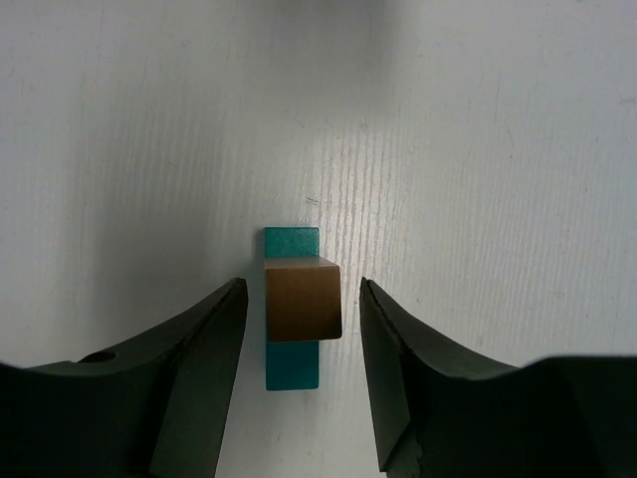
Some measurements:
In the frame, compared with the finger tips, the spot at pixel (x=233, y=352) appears lower.
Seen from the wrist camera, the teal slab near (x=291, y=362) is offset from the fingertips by 6 millimeters to the left.
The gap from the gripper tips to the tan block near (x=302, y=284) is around 23 millimeters.
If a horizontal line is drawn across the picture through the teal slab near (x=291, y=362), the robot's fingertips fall above it.
